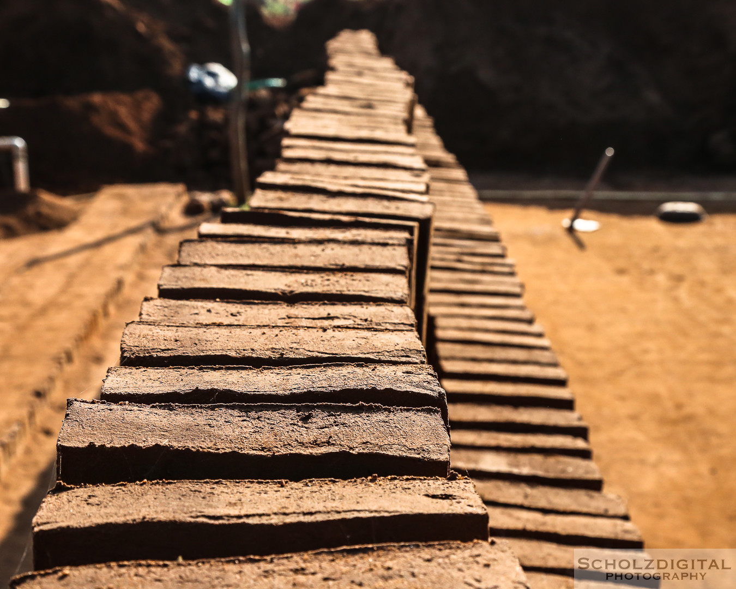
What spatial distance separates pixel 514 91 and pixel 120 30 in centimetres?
1092

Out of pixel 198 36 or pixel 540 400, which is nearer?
pixel 540 400

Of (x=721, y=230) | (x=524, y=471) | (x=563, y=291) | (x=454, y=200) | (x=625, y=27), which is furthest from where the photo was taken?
(x=625, y=27)

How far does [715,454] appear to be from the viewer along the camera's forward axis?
5676mm

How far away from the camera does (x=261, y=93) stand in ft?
47.6

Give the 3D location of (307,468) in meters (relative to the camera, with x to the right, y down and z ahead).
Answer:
(-0.11, 0.32, 1.11)

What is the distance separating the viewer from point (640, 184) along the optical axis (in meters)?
15.3

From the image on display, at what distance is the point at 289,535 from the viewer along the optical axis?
1.00 m

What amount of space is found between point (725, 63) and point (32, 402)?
1846cm

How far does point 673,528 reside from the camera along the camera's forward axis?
15.9 feet

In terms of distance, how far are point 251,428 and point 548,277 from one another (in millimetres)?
8897

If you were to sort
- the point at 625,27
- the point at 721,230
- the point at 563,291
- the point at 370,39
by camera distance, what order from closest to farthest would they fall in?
the point at 370,39 → the point at 563,291 → the point at 721,230 → the point at 625,27

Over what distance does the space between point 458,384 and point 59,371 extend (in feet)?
15.1

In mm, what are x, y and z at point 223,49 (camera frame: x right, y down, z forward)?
(-4520, -7635, 18891)

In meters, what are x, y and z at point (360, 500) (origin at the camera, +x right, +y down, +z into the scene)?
(-0.01, 0.36, 1.05)

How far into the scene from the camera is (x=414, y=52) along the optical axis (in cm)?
1722

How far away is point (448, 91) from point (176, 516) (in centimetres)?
1702

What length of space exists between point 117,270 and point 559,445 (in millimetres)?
6821

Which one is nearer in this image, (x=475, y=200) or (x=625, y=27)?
(x=475, y=200)

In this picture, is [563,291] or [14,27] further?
[14,27]

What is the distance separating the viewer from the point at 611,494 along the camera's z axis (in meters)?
2.58

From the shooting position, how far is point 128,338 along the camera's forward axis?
1.37 metres

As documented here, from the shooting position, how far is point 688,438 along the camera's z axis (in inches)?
232
